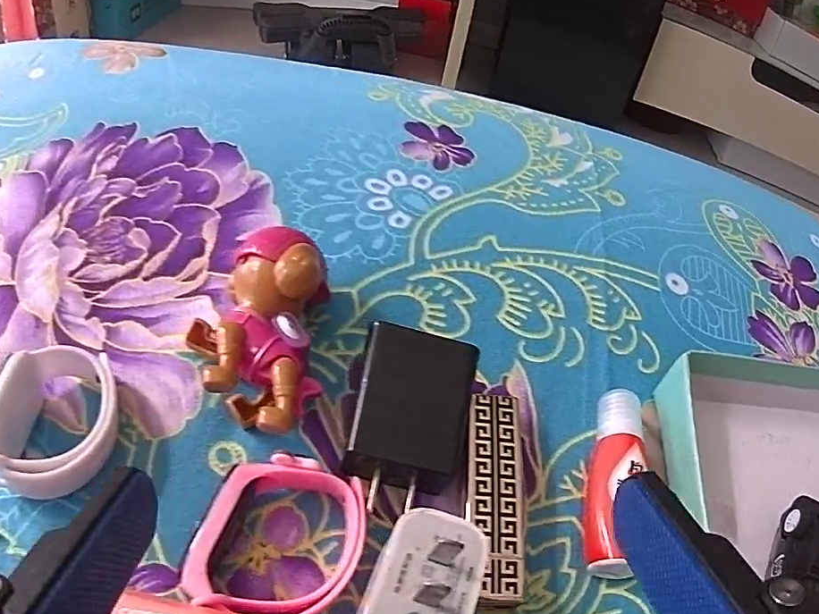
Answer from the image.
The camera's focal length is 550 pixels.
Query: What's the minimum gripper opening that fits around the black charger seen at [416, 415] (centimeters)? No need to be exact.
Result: The black charger seen at [416, 415]: about 4 centimeters.
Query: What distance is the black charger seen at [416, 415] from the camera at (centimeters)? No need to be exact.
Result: The depth is 18 centimeters.
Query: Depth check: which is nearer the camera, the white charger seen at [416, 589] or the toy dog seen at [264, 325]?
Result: The white charger is nearer.
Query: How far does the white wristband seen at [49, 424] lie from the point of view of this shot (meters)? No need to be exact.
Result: I'd say 0.18 meters.
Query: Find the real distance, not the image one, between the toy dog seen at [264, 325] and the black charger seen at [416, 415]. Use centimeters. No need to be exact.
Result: 6 centimeters
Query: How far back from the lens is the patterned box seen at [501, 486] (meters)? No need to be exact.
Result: The patterned box seen at [501, 486] sits about 0.18 meters away.
